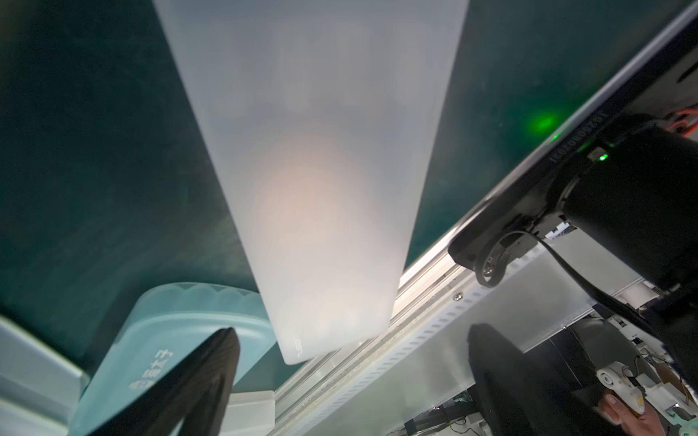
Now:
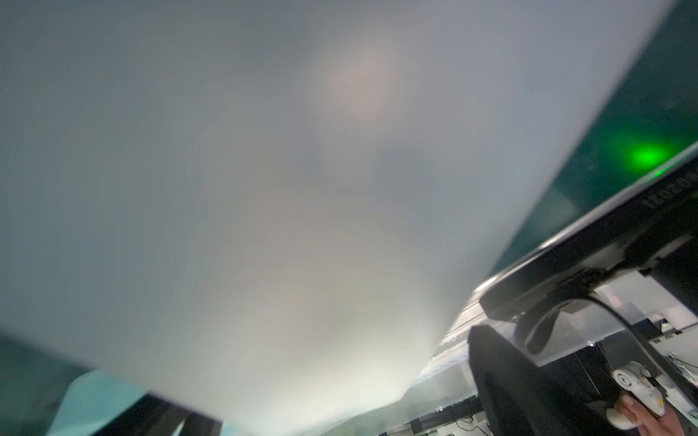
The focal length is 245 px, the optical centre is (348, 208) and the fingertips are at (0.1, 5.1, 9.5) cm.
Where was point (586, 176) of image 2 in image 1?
[499, 132]
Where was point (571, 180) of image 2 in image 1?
[490, 137]
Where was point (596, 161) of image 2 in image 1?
[502, 119]
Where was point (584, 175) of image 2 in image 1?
[497, 131]
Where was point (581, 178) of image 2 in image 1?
[495, 134]
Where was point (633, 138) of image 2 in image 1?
[529, 108]
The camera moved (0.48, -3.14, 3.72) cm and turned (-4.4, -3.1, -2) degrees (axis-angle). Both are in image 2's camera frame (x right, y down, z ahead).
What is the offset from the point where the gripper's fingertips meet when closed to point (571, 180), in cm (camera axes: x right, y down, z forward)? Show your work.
In image 1: (490, 137)
Lens distortion: small, but non-square pixels can throw off triangulation
Depth ~ 9.3 cm
Right of the camera = (x - centre x) * depth / focal length = (571 - 348) * 9.3 / 245 = 8.5 cm
Down from the camera = (y - centre y) * depth / focal length = (180 - 208) * 9.3 / 245 = -1.1 cm
From the fingertips = (right, down, depth) - fingertips = (8.5, -1.1, 9.3) - (0.1, 5.1, 9.5) = (8.4, -6.2, -0.2) cm
Between the fingers? no
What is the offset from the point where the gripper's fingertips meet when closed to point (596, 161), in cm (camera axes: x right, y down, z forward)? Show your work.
In image 1: (502, 119)
Lens distortion: small
Corrected for the turn = (502, 119) rotated by (4.4, 3.1, 2) degrees = (530, 99)
Disparity in x = 530 - 596 = -66 px
Pixels from centre = 530 - 348 = 182 px
Depth = (focal length * move right - pixels from centre * move ahead) / disparity = (245 * 0.48 - 182 * 3.72) / (-66) = (117.6 - 677.04) / (-66) = -559.44 / (-66) = 8.5 cm
Right of the camera = (x - centre x) * depth / focal length = (596 - 348) * 8.5 / 245 = 8.6 cm
Down from the camera = (y - centre y) * depth / focal length = (161 - 208) * 8.5 / 245 = -1.6 cm
From the fingertips = (right, down, depth) - fingertips = (8.6, -1.6, 8.5) - (0.1, 5.1, 9.5) = (8.5, -6.7, -1.0) cm
Between the fingers? no
